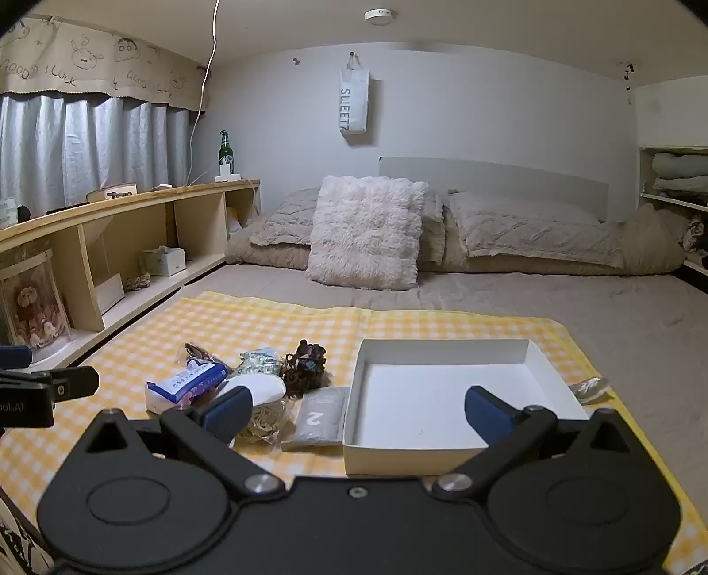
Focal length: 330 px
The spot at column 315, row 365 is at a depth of 0.52m.
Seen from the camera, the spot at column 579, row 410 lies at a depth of 0.36m.
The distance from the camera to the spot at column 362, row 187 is 1.01m.
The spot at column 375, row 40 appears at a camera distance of 1.11m.
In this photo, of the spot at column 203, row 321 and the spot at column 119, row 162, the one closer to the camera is the spot at column 203, row 321.
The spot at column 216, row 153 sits 1.37m from the camera.
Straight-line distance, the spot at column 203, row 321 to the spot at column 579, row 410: 0.77m.
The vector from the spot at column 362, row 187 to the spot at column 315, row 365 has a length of 0.69m.
